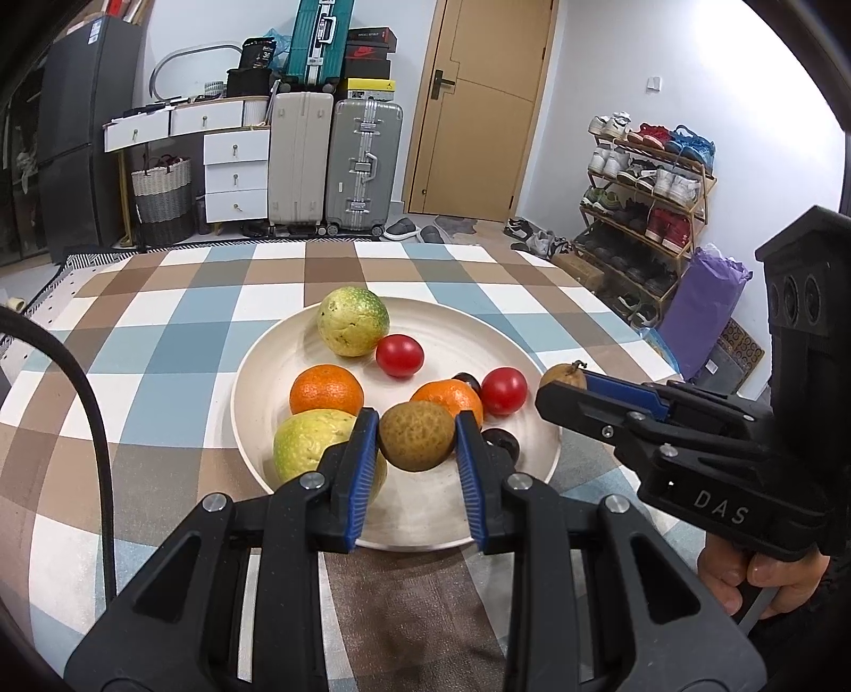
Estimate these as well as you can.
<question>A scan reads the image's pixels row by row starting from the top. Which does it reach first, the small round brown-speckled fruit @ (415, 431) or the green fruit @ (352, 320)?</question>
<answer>the green fruit</answer>
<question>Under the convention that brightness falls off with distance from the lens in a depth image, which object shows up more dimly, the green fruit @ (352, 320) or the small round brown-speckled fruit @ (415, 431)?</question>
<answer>the green fruit</answer>
